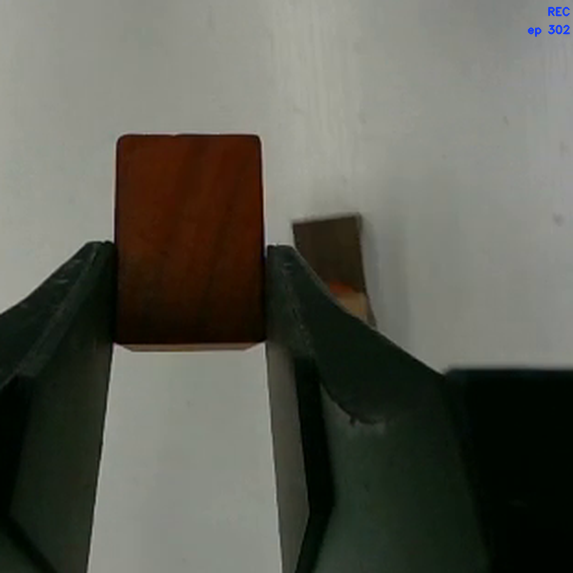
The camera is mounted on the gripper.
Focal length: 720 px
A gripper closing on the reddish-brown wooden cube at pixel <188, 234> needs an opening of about 3 cm.
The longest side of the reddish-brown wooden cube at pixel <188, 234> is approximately 4 cm.
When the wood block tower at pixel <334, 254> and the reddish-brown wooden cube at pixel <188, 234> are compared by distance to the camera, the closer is the reddish-brown wooden cube.
